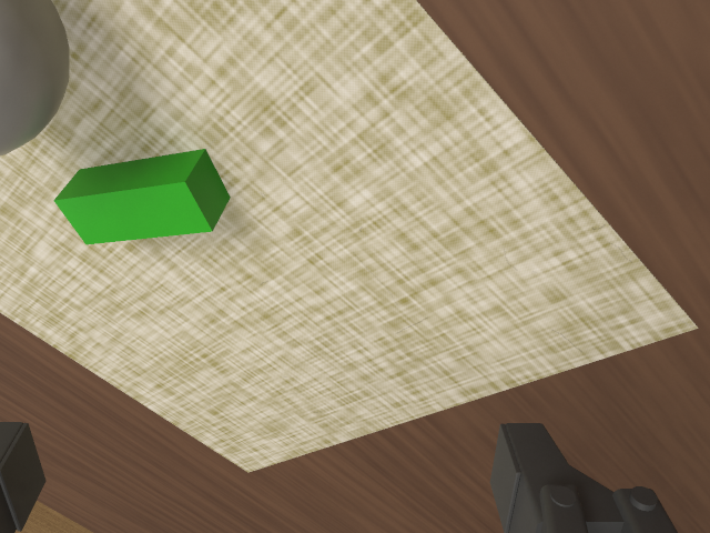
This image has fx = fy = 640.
<question>At what distance from the camera does the block at (144, 198) appear?</question>
<answer>23.4 centimeters</answer>
<question>Report the depth value at the spot at pixel (641, 509).</question>
<answer>12.2 centimeters</answer>
<question>What's the distance to the spot at pixel (266, 525) from the camera position?</question>
<answer>48.5 centimeters</answer>
<question>farther from camera: the spot at pixel (485, 391) than the spot at pixel (306, 86)?</question>
<answer>Yes</answer>
<question>For this image, is the camera closer to the spot at pixel (639, 2) or not, when compared with the spot at pixel (518, 371)?</question>
<answer>Yes</answer>
<question>Is the gap between the camera and the spot at pixel (628, 368) smaller than 55 centimeters?</question>
<answer>Yes</answer>
